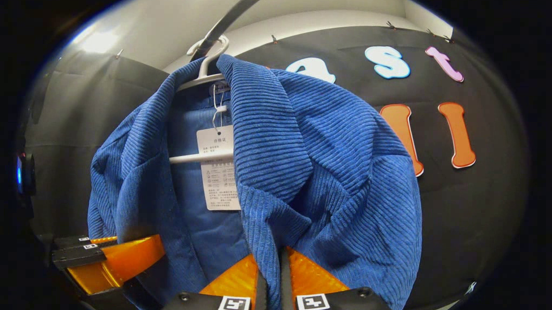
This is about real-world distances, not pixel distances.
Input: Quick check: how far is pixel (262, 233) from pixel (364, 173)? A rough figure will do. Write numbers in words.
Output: nine centimetres
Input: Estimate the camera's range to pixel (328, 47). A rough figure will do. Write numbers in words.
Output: seventy-four centimetres
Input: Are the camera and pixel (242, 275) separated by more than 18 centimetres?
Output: no
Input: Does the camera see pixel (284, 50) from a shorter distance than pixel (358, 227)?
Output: no
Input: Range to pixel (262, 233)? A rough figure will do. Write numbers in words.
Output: ten centimetres
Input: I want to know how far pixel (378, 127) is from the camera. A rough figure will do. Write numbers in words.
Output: fourteen centimetres
